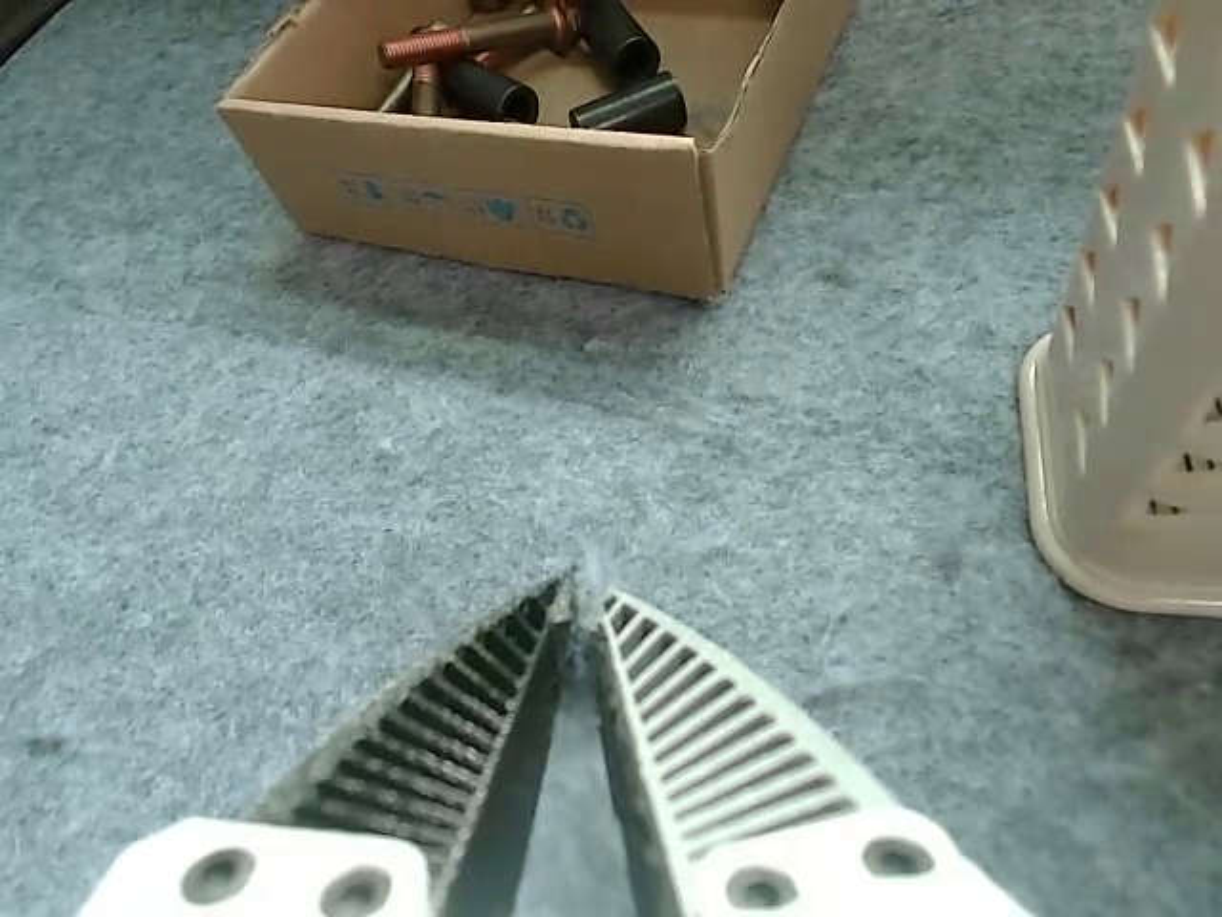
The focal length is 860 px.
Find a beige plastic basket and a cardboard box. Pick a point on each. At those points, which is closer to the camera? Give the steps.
Beige plastic basket: pixel (1121, 386), depth ~ 14.4 cm
Cardboard box: pixel (562, 201), depth ~ 22.5 cm
Comparison: 14.4 < 22.5
Closer to the camera: beige plastic basket
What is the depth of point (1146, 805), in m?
0.154
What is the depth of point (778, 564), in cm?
19.3
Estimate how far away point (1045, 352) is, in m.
0.202
